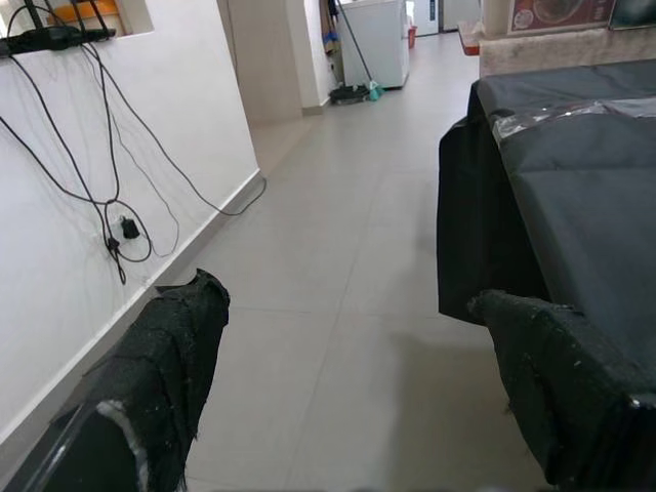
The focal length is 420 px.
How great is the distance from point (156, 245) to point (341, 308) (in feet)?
2.205

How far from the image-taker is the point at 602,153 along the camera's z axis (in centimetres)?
32.7

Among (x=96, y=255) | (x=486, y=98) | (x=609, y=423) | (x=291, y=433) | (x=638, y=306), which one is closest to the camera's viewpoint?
(x=609, y=423)

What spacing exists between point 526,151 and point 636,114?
0.403 ft

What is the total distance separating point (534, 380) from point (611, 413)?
1.8 centimetres

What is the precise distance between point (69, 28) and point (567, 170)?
128.3cm

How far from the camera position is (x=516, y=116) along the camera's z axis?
17.09 inches

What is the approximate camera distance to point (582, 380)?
0.067 metres

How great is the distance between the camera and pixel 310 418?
936mm

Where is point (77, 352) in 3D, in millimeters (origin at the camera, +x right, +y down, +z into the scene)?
(-684, 290, 1134)

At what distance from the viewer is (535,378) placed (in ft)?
0.261

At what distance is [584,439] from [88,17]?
1518 millimetres

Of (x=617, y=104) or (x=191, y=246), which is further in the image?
(x=191, y=246)

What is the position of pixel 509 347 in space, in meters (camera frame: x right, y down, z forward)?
(0.039, 0.022, 0.090)

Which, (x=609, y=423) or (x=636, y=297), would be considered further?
(x=636, y=297)

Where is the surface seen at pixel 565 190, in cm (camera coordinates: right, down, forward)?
(16.4, -3.8, 28.9)

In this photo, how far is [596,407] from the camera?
64 mm

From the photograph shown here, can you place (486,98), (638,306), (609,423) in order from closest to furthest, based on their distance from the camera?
1. (609,423)
2. (638,306)
3. (486,98)

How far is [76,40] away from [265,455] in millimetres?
1154

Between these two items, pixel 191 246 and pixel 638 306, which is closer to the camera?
pixel 638 306

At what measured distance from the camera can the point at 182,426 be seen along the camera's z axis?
7.4cm

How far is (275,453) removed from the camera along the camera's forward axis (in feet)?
2.891

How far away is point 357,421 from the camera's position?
0.914 metres
